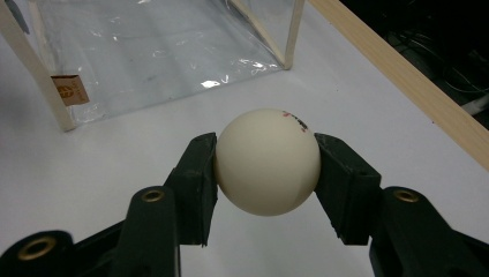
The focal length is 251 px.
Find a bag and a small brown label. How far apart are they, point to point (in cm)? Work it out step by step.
Bag: at (156, 52), depth: about 29.1 cm
Small brown label: at (71, 91), depth: about 19.5 cm
Offset in the image plane: about 7.2 cm
Depth offset = 29.1 - 19.5 = 9.6 cm
Straight-line distance = sqrt(offset in the image plane^2 + depth offset^2) = sqrt(7.2^2 + 9.6^2) = 12.0 cm
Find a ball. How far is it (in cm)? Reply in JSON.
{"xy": [265, 162], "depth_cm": 7.8}
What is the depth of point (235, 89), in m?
0.278
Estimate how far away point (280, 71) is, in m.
0.303
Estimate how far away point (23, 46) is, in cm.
15.4
